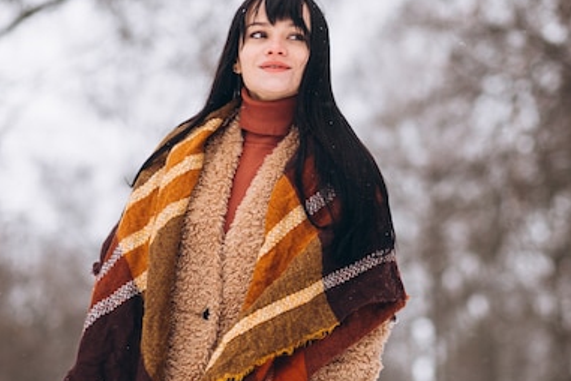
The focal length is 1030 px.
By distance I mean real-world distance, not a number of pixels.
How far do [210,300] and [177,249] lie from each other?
16 centimetres

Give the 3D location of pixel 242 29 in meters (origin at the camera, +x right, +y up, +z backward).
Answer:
(-0.12, 0.45, -2.90)

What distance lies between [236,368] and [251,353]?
0.16 feet

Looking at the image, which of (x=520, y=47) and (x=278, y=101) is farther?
(x=520, y=47)

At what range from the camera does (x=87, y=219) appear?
89.2ft

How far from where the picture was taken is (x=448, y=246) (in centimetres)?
1516

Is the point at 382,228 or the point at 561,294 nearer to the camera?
the point at 382,228

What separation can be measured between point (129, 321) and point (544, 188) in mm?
10351

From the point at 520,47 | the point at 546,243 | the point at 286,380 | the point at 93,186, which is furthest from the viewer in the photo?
the point at 93,186

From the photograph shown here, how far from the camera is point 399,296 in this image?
2.62 meters

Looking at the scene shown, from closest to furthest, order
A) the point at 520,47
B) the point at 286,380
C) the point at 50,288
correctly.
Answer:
the point at 286,380, the point at 520,47, the point at 50,288

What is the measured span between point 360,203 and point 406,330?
22992mm

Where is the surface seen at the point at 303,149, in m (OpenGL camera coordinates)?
(0.05, 0.11, -2.75)

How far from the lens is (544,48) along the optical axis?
1115 centimetres

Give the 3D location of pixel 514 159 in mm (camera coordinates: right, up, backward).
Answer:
(2815, 377, -12643)

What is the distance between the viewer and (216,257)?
2672 millimetres

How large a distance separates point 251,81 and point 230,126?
0.16 m

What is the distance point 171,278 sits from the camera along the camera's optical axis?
264 cm

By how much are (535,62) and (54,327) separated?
28558 mm

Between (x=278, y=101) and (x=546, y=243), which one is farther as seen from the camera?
(x=546, y=243)

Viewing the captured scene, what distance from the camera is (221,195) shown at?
276cm

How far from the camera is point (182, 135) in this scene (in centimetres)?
290

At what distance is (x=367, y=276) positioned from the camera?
2593 millimetres
